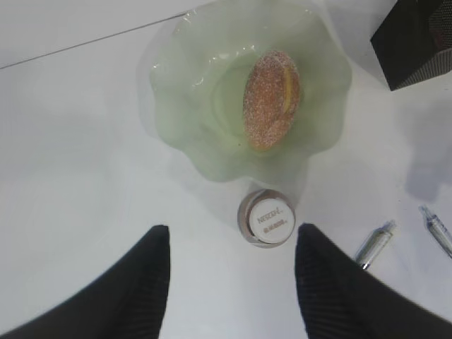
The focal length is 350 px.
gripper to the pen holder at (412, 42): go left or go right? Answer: Right.
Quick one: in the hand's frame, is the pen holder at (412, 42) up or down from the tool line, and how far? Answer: Up: 5.5 cm.
